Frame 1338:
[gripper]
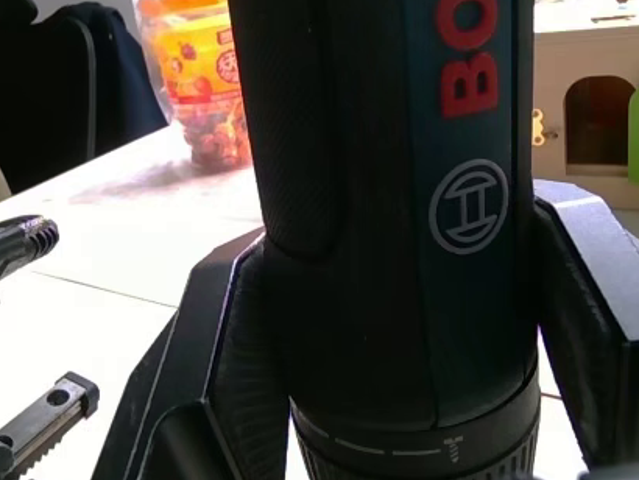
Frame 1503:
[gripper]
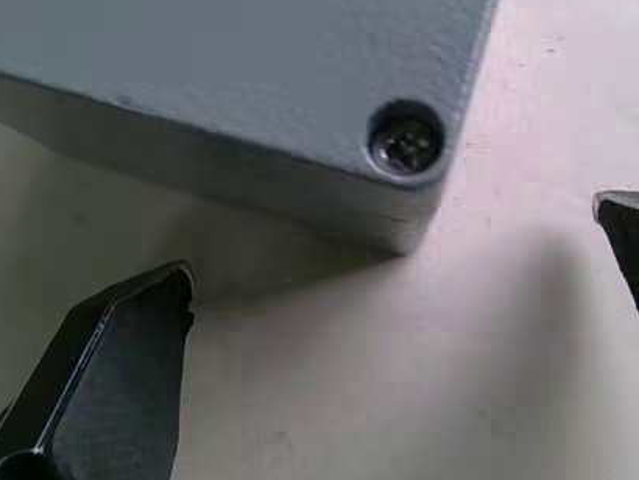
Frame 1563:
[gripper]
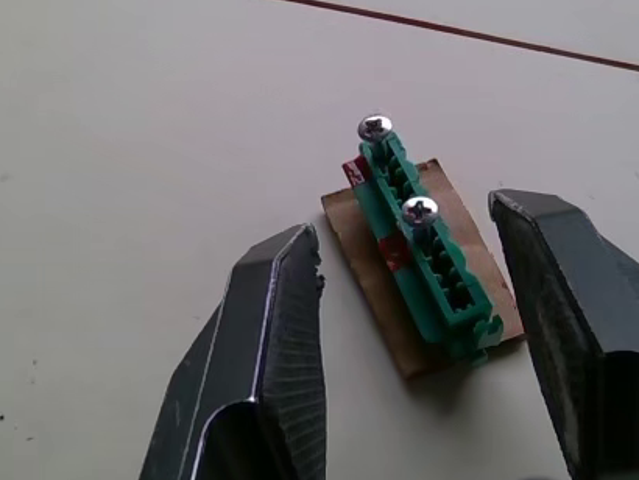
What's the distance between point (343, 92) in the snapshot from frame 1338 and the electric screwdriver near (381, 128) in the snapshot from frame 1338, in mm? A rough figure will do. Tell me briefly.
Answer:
Just about 5 mm.
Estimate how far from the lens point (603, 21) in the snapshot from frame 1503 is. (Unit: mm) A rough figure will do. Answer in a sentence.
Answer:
It's about 123 mm away.
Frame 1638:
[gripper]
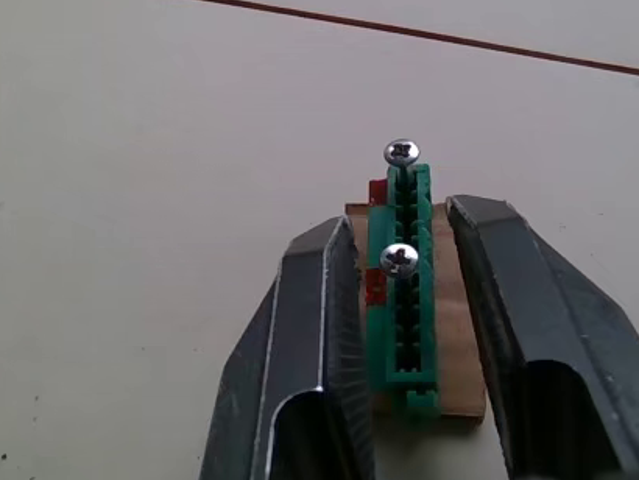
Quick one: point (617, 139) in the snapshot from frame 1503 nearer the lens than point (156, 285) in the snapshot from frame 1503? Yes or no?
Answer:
No.
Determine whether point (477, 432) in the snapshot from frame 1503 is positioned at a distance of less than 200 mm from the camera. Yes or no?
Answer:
Yes.
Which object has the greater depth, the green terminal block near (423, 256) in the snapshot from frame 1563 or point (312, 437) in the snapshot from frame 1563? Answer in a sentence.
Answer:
The green terminal block near (423, 256) in the snapshot from frame 1563, it's more distant.
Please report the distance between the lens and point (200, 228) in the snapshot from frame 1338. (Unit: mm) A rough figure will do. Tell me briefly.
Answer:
532 mm from the camera.
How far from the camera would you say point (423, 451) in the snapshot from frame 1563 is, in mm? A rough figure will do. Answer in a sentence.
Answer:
I'd say 99 mm.
